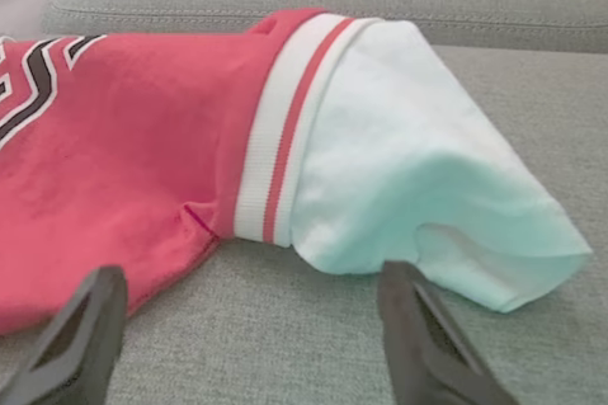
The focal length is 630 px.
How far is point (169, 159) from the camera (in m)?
0.205
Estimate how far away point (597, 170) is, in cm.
23.9
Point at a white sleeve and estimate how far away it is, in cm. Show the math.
Location: (420, 193)
Edges: (322, 97), (494, 309)
Apparent size = sqrt((494 - 322)**2 + (309 - 97)**2) = 273 px
True size ~ 7.8 cm
Depth = focal length * true size / apparent size = 630 * 7.8 / 273 = 18.0 cm
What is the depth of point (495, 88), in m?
0.302
